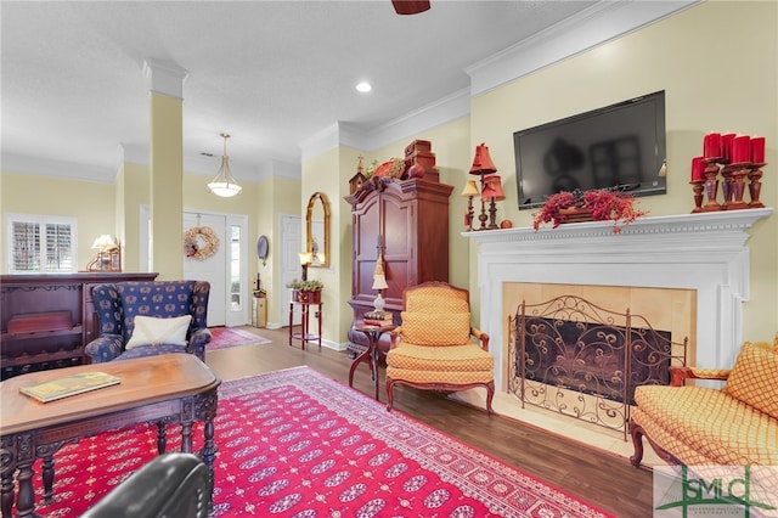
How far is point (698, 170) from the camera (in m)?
2.178
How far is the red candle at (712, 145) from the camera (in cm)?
206.1
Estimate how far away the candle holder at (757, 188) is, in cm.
204.7
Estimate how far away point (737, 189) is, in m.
2.053
